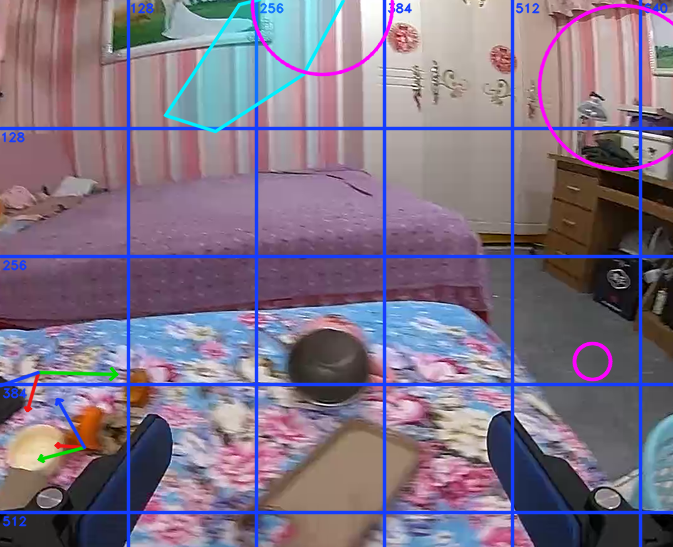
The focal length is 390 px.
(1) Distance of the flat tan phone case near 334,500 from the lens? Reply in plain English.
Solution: The camera is 23.8 cm from the flat tan phone case near 334,500.
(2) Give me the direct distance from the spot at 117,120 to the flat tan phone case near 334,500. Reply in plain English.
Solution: Close to 310.5 cm.
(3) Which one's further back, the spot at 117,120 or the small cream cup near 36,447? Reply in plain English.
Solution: The spot at 117,120 is the more distant one.
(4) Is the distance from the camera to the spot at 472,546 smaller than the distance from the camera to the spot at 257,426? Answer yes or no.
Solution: yes
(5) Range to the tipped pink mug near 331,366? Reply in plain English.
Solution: 36.0 cm or so.
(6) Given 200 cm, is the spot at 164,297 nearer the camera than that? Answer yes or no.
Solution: yes
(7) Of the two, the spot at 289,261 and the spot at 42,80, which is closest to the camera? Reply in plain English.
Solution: Pretty sure it's the spot at 289,261.
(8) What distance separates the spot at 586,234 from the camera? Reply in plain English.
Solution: Somewhere near 181.0 cm.
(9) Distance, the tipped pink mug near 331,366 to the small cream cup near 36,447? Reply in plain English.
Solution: Around 29.8 cm, point to point.
